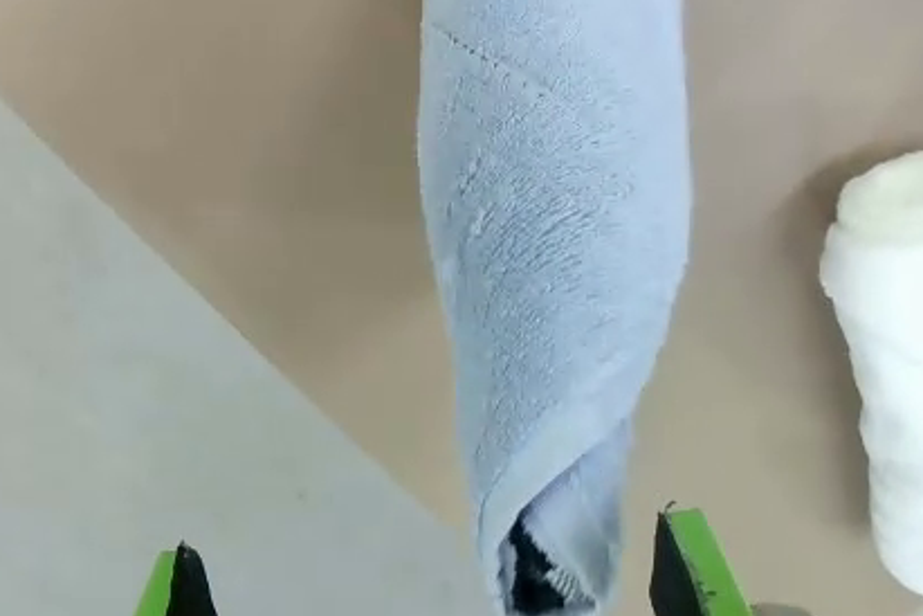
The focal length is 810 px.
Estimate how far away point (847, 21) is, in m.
0.254
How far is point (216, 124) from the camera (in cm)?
30.1
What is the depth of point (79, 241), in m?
1.313
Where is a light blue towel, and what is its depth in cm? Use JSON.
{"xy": [555, 91], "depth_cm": 16.2}
